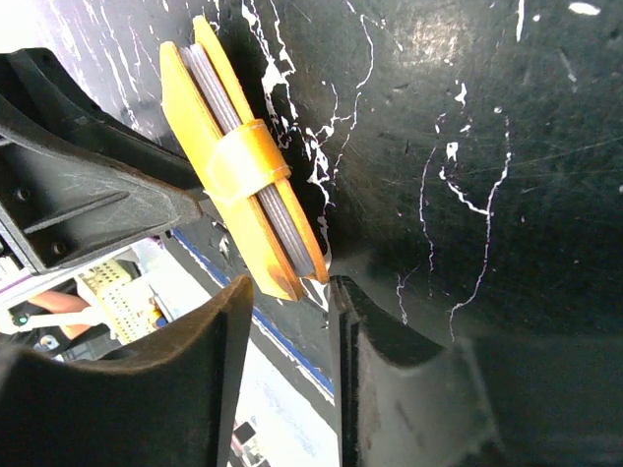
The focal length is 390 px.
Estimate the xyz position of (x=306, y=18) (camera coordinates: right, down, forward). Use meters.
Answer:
(-0.001, -0.061, 0.109)

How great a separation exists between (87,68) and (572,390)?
418mm

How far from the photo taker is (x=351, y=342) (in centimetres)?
9.1

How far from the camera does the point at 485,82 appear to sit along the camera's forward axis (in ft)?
0.259

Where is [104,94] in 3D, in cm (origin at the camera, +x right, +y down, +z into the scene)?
(-18.3, -12.3, 34.0)

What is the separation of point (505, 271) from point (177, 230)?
329 mm

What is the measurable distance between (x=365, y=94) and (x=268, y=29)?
0.146ft

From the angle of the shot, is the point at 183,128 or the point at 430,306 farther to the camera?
the point at 183,128

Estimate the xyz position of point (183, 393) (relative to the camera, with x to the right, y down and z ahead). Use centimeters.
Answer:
(-2.1, 2.7, 6.4)

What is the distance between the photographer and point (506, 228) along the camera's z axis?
0.298 ft

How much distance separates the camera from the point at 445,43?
0.082m

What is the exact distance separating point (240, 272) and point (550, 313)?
217 millimetres

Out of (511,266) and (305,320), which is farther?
(305,320)

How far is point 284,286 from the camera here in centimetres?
14.5

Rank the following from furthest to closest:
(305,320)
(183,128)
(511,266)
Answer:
(305,320)
(183,128)
(511,266)

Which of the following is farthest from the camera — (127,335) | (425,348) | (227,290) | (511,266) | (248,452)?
(127,335)

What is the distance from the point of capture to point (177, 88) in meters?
0.136

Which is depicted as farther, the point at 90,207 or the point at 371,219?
the point at 90,207

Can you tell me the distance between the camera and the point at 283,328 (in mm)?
262

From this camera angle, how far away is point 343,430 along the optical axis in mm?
107

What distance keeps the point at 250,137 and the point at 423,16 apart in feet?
0.213

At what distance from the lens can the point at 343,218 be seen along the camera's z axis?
0.463 ft

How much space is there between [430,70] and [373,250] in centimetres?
6.5
